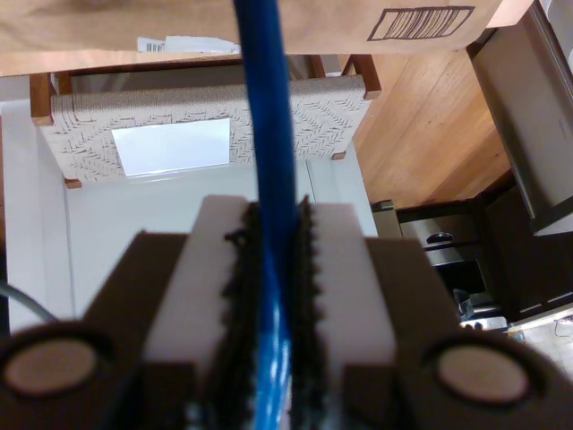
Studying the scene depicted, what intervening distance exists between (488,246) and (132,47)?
13.164 feet

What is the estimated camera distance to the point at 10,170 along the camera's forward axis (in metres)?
1.640

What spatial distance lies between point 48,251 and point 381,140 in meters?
1.819

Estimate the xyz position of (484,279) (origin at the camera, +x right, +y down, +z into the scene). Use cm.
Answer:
(140.6, 48.4, 402.2)

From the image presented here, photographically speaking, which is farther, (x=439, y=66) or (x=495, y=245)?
(x=495, y=245)

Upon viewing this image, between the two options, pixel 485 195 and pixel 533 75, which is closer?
pixel 533 75

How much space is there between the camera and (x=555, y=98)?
1.827m

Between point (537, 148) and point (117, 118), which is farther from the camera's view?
point (537, 148)

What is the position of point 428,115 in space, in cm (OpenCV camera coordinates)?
(67.4, -48.8, 272.8)

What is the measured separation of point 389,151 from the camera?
3067 millimetres

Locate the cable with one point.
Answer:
(265, 107)

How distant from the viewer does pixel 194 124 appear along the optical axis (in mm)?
1555

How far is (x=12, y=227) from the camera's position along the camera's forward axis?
1593mm

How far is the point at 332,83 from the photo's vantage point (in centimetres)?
155.3

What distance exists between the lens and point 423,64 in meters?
2.299

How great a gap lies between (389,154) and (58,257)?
1982 millimetres

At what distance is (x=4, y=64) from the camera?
19.76 inches

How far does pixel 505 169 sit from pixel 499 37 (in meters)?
1.693
